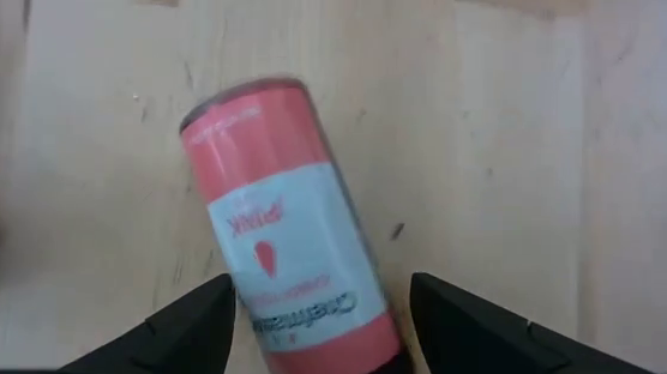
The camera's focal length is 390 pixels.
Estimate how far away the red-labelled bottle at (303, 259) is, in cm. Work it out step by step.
Real size ≈ 3.0 cm
Edges: (236, 285), (362, 237)
Apparent size = √((362 - 236)² + (285 - 237)²) = 135 px
Distance = focal length · real size / apparent size = 390 · 3.0 / 135 = 8.7 cm
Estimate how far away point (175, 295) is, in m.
0.107
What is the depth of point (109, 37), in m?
0.112
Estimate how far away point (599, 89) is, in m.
0.121
